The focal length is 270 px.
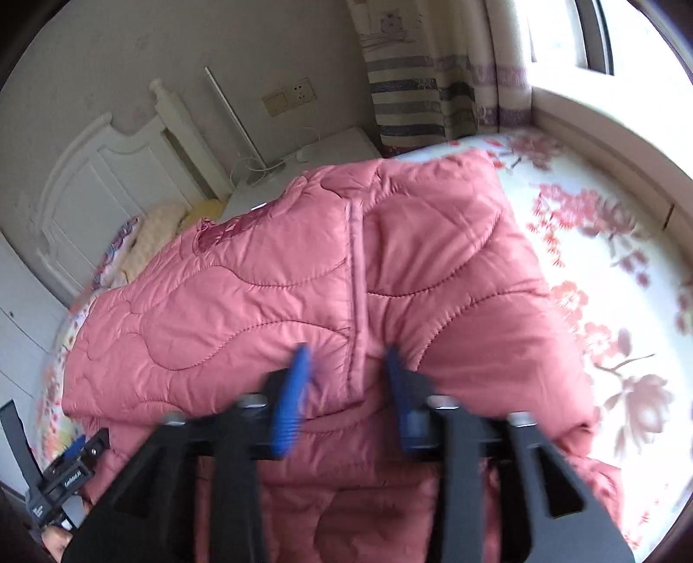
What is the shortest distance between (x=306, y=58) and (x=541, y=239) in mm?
950

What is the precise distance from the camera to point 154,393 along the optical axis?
0.124 meters

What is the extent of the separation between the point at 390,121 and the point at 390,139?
5.5 cm

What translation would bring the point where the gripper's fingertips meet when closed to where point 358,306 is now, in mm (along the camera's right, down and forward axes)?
(5, -25, 7)

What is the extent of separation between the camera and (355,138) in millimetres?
794

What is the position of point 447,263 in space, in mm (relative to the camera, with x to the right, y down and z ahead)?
(52, -11, 130)

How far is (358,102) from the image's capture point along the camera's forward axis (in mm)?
816

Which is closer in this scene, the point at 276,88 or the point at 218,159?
the point at 276,88

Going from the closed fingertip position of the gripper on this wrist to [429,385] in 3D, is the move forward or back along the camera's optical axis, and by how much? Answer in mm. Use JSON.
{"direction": "back", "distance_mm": 41}

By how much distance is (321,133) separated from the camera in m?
0.887

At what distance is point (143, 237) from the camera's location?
0.806 metres

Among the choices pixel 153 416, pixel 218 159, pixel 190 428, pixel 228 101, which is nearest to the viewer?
pixel 190 428

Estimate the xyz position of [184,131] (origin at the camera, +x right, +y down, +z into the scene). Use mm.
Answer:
(-608, -576, 740)

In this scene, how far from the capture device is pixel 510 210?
14.0 centimetres

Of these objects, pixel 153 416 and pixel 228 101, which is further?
pixel 228 101

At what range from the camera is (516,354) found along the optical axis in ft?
0.282

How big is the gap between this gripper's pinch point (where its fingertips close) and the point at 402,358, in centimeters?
2.9

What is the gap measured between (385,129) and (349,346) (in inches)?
27.13

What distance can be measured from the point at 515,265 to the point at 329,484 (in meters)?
0.132

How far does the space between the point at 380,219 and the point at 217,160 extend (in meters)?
1.013

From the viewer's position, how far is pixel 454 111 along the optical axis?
425 mm

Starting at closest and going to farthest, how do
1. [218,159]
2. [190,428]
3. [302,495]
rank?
[190,428] < [302,495] < [218,159]

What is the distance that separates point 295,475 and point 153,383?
10.8 centimetres

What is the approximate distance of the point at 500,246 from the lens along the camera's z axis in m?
0.121

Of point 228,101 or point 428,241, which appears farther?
point 228,101

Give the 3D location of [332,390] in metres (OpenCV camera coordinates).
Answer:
(-0.006, 0.049, 0.115)

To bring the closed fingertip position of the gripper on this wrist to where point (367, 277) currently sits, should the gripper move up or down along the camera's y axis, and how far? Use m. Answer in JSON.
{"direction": "up", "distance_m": 0.040}
